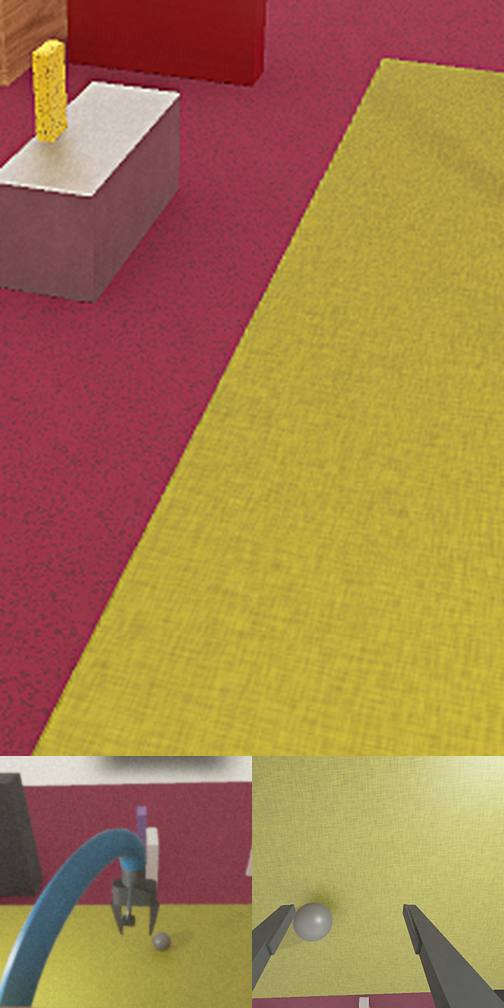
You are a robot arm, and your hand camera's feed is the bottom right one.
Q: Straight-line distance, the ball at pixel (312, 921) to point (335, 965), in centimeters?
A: Around 17.3 cm, point to point.
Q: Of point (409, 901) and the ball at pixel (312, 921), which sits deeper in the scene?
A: I think point (409, 901).
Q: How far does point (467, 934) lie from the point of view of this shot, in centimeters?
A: The depth is 36.2 cm.
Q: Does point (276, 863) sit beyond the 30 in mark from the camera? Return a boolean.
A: false
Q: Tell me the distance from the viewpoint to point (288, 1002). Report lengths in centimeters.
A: Close to 167.1 cm.
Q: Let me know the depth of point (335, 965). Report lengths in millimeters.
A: 378 mm from the camera.
